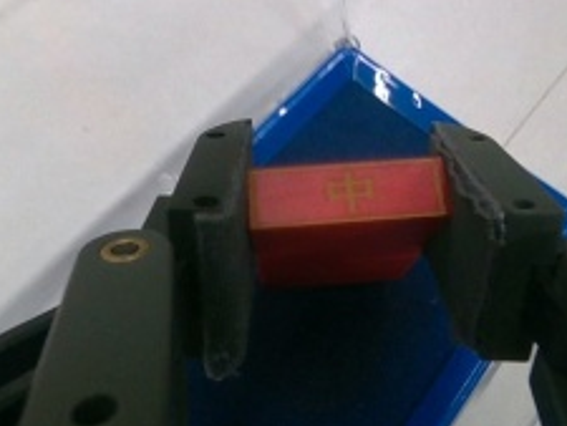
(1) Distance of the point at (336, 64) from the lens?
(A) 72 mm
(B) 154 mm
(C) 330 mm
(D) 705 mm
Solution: B
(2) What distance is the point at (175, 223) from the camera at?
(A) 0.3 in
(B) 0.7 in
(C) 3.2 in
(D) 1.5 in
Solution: C
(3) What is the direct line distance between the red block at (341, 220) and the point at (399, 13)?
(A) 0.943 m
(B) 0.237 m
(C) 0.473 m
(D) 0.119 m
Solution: D
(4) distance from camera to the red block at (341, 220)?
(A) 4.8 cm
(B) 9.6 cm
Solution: B
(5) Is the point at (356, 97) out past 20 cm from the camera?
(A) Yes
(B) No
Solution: B
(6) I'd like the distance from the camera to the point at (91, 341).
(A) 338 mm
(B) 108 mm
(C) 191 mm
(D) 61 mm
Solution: D
